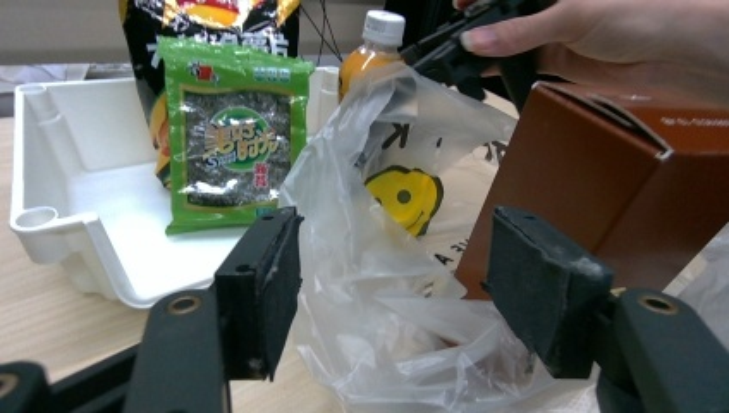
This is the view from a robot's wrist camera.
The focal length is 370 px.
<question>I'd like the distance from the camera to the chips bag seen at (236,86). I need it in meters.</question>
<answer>Roughly 0.284 m.</answer>
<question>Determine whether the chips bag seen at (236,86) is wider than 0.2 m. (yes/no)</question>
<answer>No</answer>
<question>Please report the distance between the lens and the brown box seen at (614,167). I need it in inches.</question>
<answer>That's 3.9 in.</answer>
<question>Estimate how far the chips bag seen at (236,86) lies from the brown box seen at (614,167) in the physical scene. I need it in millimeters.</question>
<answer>Straight line: 260 mm.</answer>
